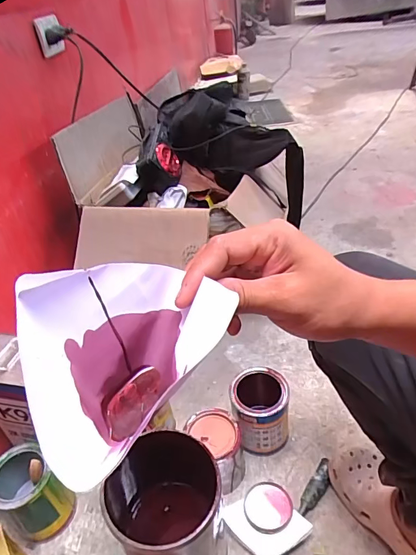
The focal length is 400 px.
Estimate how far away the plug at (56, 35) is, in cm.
88.6
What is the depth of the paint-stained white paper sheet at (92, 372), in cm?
21.7
